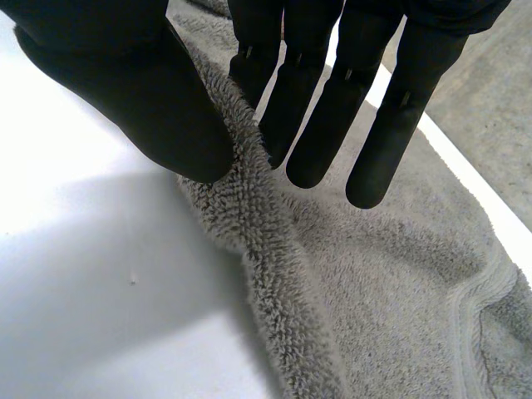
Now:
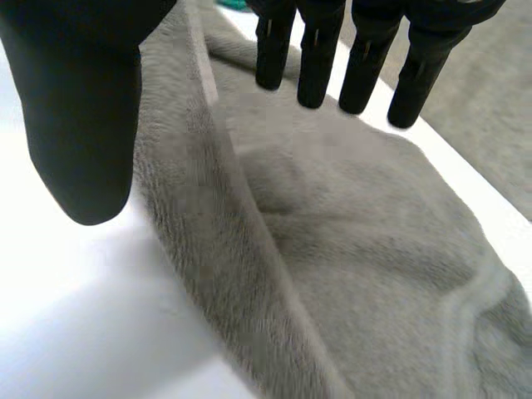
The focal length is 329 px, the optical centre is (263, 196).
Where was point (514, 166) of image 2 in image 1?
[512, 165]
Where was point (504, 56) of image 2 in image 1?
[514, 50]
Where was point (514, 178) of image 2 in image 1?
[512, 177]
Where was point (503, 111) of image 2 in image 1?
[506, 108]
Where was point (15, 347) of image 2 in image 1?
out of view
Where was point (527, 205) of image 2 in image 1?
[521, 206]
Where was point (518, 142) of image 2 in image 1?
[518, 141]
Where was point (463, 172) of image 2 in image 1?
[461, 167]
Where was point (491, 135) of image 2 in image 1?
[492, 132]
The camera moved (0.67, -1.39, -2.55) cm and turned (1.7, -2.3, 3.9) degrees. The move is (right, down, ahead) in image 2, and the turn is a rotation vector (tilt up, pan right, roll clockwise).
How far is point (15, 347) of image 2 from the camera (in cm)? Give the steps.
Match in image 1: out of view, so can't triangulate
Estimated depth ~ 12.3 cm
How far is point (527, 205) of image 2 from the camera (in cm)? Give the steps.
Match in image 1: (521, 206)
Lens distortion: small
Corrected for the turn = (521, 206) rotated by (-1.7, 2.3, -3.9) degrees = (544, 198)
Shift in x = 544 - 527 = 17 px
Pixels from centre = 544 - 263 = 281 px
Depth = (focal length * move right - pixels from centre * move ahead) / shift = (329 * 0.67 - 281 * (-2.55)) / 17 = (220.43 - (-716.55)) / 17 = 936.98 / 17 = 55.1 cm
